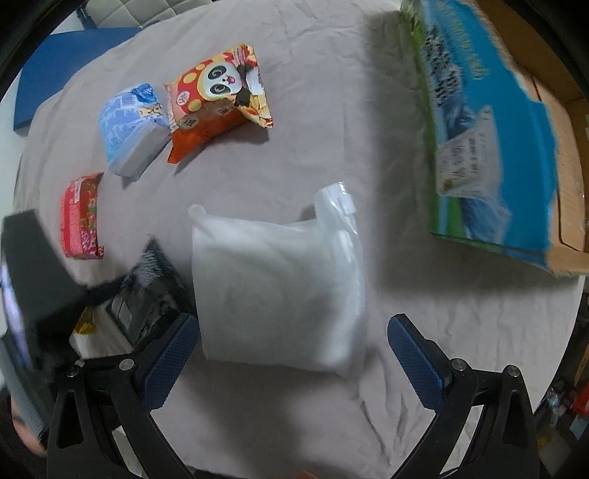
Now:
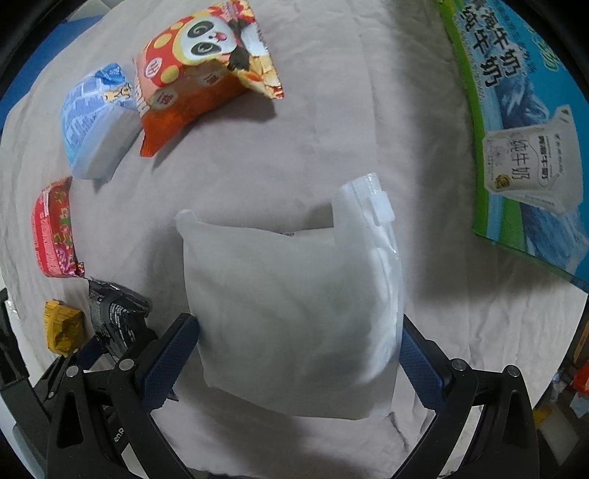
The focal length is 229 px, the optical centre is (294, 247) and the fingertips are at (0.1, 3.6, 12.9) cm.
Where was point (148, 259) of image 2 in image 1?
[163, 243]
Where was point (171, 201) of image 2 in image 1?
[187, 198]
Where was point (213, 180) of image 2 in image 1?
[221, 184]
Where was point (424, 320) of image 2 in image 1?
[386, 308]
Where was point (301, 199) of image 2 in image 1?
[284, 202]
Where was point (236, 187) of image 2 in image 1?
[235, 189]
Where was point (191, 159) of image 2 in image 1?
[206, 168]
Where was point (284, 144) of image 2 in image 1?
[273, 161]
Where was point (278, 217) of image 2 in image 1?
[266, 214]
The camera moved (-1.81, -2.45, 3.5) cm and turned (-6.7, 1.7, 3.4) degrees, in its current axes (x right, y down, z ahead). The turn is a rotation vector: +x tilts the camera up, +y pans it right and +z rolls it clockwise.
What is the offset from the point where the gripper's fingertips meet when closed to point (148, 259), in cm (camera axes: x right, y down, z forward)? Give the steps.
In image 1: (163, 243)
Lens distortion: large, but it mostly cancels out here
With the camera's turn undone = (163, 243) rotated by (6.7, -1.7, -3.4) degrees = (152, 224)
Shift in y = 224 - 259 = -35 px
Pixels from centre = 224 - 247 = -23 px
Depth = (focal length * move down - pixels from centre * move ahead) / shift = (229 * (-2.45) - (-23) * 3.5) / (-35) = (-561.05 - (-80.5)) / (-35) = -480.55 / (-35) = 13.7 cm
Right of the camera: about -10.3 cm
Down from the camera: about 0.9 cm
From the fingertips = (right, down, depth) - fingertips = (-10.3, 0.9, 13.7) - (0.1, 3.6, 12.9) = (-10.4, -2.7, 0.8) cm
Between the fingers? no
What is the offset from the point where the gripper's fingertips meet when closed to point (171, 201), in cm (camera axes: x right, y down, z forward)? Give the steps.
In image 1: (187, 198)
Lens distortion: large, but it mostly cancels out here
With the camera's turn undone = (187, 198) rotated by (6.7, -1.7, -3.4) degrees = (171, 175)
Shift in y = 175 - 201 = -26 px
Pixels from centre = 175 - 247 = -72 px
Depth = (focal length * move down - pixels from centre * move ahead) / shift = (229 * (-2.45) - (-72) * 3.5) / (-26) = (-561.05 - (-252)) / (-26) = -309.05 / (-26) = 11.9 cm
Right of the camera: about -7.3 cm
Down from the camera: about -2.7 cm
From the fingertips = (right, down, depth) - fingertips = (-7.3, -2.7, 11.9) - (0.1, 3.6, 12.9) = (-7.4, -6.3, -1.0) cm
Between the fingers? no
